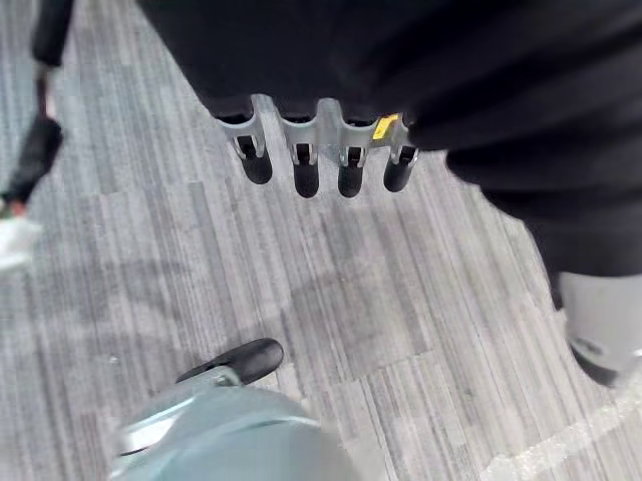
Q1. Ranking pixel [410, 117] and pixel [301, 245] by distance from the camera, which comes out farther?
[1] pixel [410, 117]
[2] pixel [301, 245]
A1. 2

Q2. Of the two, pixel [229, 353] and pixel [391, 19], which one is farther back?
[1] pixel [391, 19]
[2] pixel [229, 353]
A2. 2

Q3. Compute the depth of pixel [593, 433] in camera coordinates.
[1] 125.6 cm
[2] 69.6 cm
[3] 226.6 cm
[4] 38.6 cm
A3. 2

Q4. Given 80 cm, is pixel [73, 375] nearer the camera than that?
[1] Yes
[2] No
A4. 1

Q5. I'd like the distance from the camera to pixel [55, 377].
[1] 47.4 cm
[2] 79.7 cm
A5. 1

